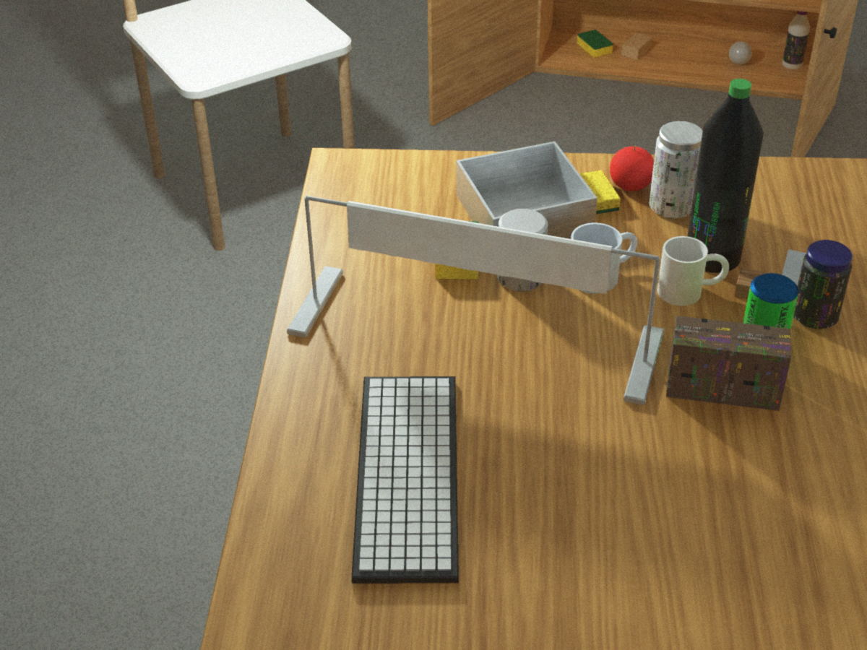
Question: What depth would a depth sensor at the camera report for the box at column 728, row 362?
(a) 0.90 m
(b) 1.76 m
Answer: (b) 1.76 m

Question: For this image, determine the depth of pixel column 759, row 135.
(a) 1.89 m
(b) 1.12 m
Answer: (a) 1.89 m

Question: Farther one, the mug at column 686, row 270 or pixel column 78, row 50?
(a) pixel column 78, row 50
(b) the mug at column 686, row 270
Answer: (a) pixel column 78, row 50

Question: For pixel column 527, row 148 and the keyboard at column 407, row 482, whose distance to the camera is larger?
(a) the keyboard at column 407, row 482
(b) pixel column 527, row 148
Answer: (b) pixel column 527, row 148

